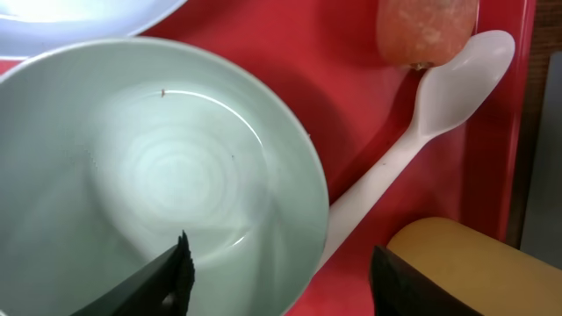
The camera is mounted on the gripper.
Input: To grab the yellow cup located at column 479, row 263, should the gripper head left or right in the camera's view?
Output: right
Input: Relative to the gripper in the camera image, which side does the yellow cup located at column 479, row 263 leave unoccupied, right or left?
Output: left
